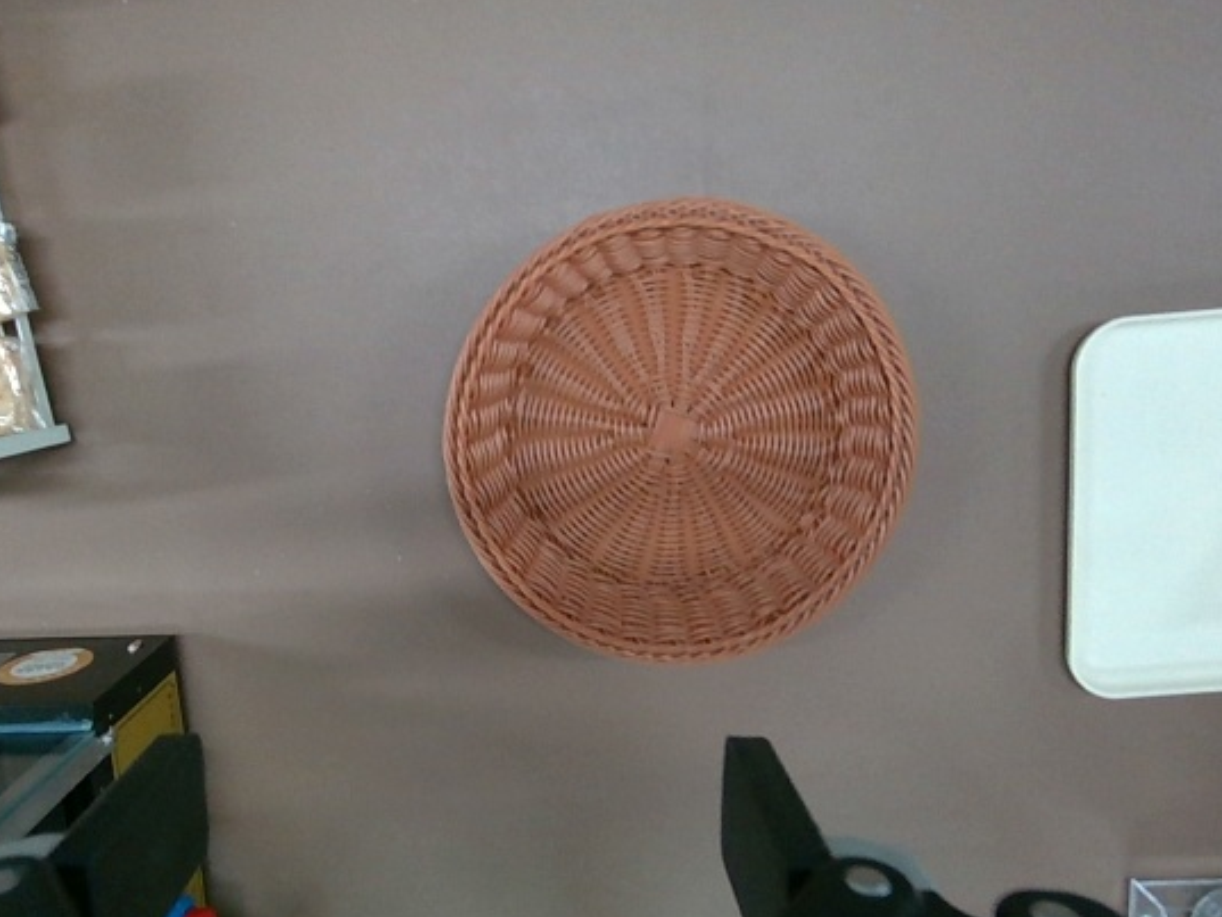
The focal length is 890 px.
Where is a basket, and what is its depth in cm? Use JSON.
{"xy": [679, 419], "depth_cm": 59.1}
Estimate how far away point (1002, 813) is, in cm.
64.3
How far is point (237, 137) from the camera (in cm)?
58.5
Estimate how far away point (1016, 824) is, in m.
0.644
